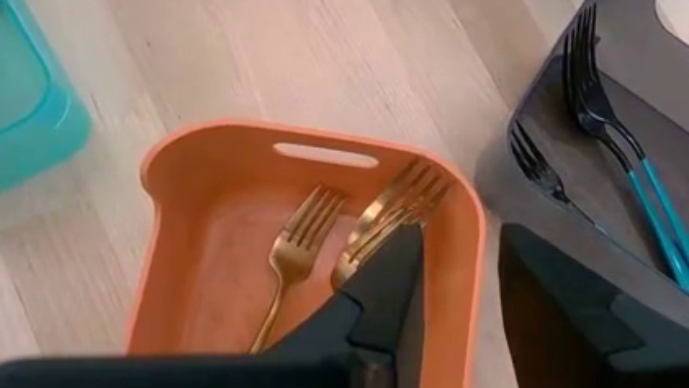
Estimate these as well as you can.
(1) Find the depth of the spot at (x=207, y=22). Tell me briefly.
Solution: About 0.321 m from the camera.
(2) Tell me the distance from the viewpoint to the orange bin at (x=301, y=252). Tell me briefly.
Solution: 0.292 m or so.
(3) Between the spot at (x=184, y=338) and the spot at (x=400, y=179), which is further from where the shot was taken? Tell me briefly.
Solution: The more distant is the spot at (x=184, y=338).
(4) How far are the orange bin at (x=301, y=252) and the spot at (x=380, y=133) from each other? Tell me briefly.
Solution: Best guess: 0.083 m.
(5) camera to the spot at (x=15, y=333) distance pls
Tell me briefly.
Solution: Estimated at 0.285 m.
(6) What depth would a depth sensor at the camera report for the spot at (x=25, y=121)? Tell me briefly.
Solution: Looks like 0.240 m.
